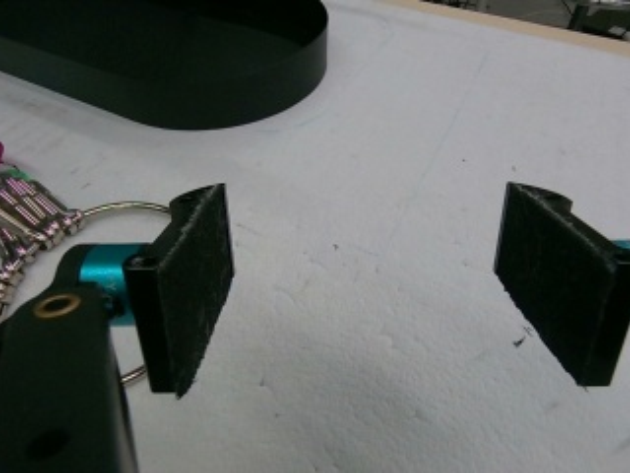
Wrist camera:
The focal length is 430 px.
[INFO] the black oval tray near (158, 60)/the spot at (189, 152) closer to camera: the spot at (189, 152)
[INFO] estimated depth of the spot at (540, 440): 12.8 cm
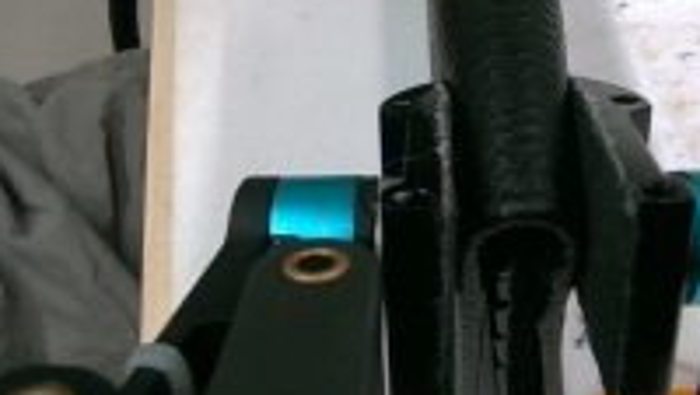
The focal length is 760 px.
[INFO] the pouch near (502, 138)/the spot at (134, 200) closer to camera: the pouch near (502, 138)
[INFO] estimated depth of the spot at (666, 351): 8.9 cm
